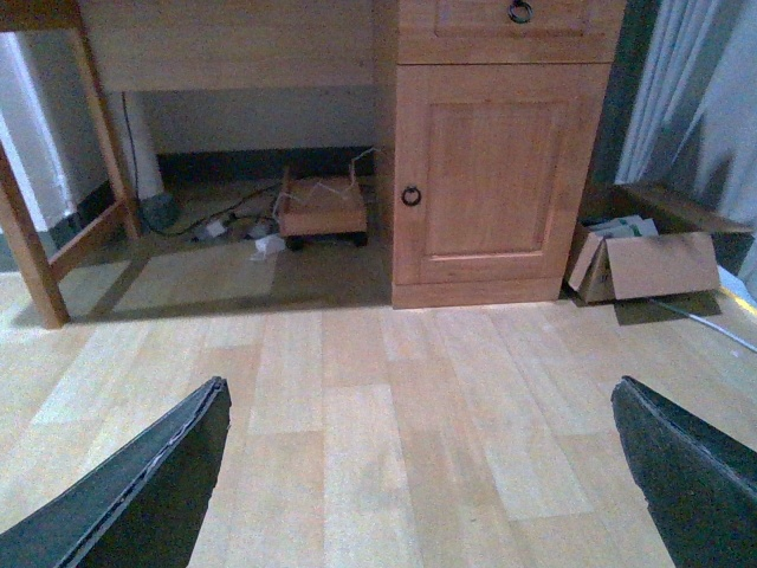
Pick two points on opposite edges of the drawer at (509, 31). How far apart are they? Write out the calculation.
Actual span ≈ 40.5 cm
Edge pixels: (400, 31), (619, 31)
Span in the image = 619 − 400 = 219 px
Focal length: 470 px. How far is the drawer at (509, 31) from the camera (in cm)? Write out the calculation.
Depth = focal length × actual span / span in the image = 470 × 40.5 / 219 = 86.9 cm
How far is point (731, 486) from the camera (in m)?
0.07
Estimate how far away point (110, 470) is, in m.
0.07
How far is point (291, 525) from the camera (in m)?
0.65
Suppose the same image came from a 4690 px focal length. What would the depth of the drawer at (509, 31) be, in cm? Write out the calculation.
Depth = focal length × actual span / span in the image = 4690 × 40.5 / 219 = 867.3 cm
